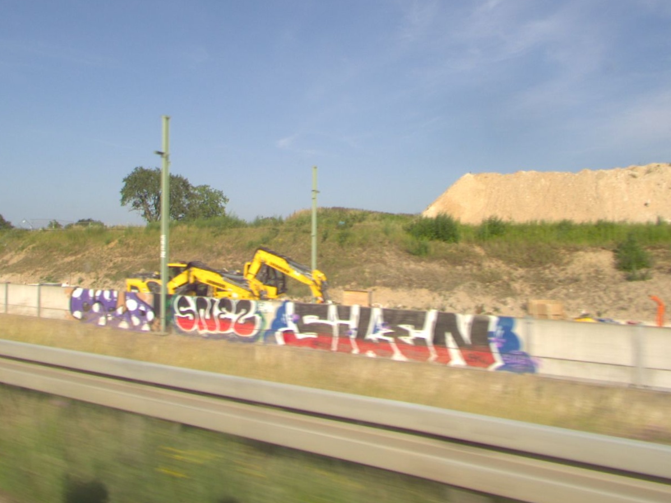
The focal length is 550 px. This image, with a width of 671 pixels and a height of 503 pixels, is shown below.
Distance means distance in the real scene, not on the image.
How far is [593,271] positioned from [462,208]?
20558 mm

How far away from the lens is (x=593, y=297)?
39.3 m

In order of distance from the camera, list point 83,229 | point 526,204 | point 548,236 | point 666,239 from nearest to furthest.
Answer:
point 666,239, point 548,236, point 526,204, point 83,229

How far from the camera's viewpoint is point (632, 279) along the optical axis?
1580 inches

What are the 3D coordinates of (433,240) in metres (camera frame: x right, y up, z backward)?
(8.08, 0.98, -48.45)

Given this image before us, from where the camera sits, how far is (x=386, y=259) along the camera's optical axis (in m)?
45.0

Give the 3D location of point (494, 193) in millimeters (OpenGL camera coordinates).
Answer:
(16749, 6081, -62140)

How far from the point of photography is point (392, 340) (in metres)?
17.5

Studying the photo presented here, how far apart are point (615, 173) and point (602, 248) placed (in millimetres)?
20315

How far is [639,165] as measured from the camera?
62.4 m

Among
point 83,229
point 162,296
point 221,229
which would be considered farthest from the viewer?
point 83,229

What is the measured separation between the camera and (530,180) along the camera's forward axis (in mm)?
62772

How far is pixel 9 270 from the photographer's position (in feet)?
188

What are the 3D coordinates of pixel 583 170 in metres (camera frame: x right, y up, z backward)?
(26.16, 8.44, -63.25)

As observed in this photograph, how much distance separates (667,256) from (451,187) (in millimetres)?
26474

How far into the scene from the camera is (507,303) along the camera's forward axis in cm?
3981

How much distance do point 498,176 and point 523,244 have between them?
19370 millimetres

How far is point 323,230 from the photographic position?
162 ft

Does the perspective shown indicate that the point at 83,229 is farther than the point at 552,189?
Yes

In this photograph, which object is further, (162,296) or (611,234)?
(611,234)

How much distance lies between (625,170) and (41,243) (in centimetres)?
6581

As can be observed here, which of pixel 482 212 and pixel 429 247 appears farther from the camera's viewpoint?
pixel 482 212

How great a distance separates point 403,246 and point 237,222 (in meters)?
16.8
